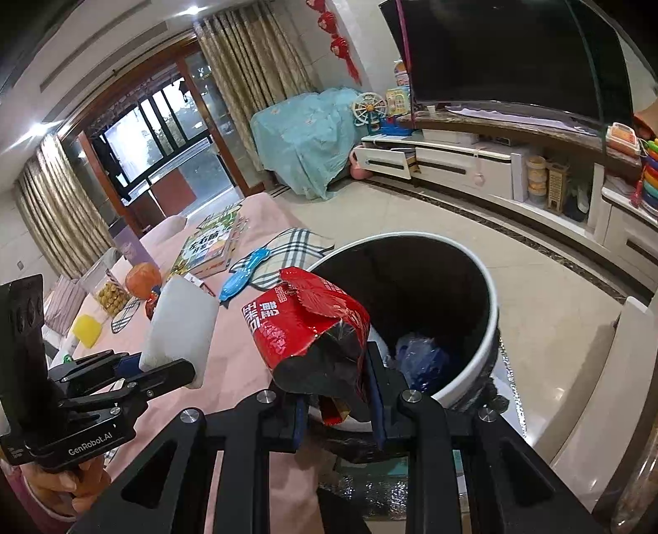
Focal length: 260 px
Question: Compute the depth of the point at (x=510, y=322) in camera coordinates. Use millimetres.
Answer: 622

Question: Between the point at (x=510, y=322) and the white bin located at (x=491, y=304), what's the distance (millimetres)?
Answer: 655

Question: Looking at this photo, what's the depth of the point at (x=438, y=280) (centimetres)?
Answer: 25

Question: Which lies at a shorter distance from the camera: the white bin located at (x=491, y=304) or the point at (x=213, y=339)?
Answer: white bin located at (x=491, y=304)

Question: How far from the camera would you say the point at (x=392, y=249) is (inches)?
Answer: 11

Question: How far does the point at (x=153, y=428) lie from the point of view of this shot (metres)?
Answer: 0.21

